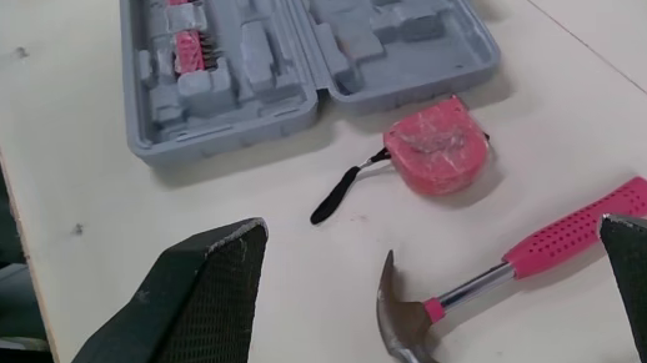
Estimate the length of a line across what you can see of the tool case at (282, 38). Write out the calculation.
Actual size: about 25.4 cm
Opposite edges: (124, 71), (467, 1)
Size in pixels = sqrt((467 - 124)^2 + (71 - 1)^2) = 350 px
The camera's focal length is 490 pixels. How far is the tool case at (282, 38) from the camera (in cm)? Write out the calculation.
Distance from the camera = focal length * actual size / size in pixels = 490 * 25.4 / 350 = 35.6 cm
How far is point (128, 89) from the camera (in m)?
0.322
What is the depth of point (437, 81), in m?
0.329
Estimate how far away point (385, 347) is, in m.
0.249
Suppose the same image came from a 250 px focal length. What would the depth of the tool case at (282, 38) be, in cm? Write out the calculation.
Distance from the camera = focal length * actual size / size in pixels = 250 * 25.4 / 350 = 18.1 cm
